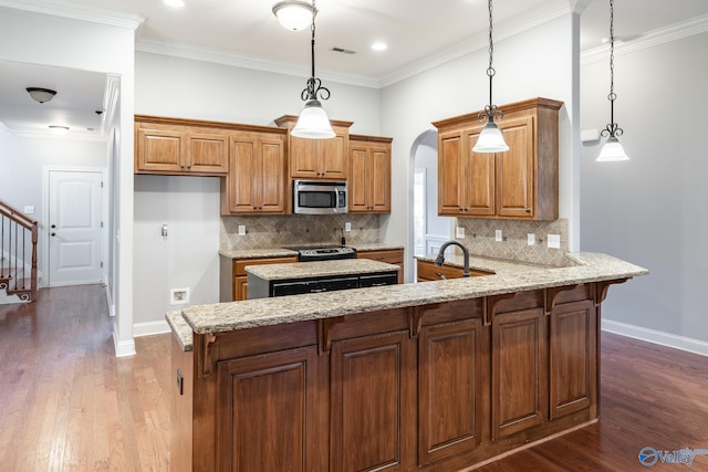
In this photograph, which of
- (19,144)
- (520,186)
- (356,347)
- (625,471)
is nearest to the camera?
(356,347)

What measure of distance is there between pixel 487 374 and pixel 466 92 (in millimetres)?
3406

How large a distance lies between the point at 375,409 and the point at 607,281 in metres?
1.72

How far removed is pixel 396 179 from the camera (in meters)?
6.12

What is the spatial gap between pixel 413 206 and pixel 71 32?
160 inches

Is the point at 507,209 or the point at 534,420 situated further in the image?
the point at 507,209

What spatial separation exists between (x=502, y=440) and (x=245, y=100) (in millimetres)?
4546

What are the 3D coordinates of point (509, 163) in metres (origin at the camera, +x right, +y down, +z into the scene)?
(1.36, -0.64, 3.99)

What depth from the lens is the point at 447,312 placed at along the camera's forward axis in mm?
2309

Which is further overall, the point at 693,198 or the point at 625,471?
the point at 693,198

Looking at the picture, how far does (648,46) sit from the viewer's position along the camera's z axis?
466cm

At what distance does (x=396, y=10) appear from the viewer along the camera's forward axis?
4.12 meters

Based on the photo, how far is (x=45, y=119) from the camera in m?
6.95

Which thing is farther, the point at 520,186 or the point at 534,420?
the point at 520,186

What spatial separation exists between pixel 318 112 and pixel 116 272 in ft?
11.5

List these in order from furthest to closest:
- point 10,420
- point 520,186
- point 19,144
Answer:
1. point 19,144
2. point 520,186
3. point 10,420

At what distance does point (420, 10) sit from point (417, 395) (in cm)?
340

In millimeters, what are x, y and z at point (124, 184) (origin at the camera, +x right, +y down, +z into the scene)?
(-2132, -483, 4227)

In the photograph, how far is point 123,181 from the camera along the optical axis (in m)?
4.22

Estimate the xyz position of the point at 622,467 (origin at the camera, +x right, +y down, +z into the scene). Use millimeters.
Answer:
(1458, 1256, 2473)

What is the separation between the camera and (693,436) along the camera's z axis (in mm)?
2814

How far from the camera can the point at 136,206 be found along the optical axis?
16.0 ft

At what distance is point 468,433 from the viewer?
7.89 feet
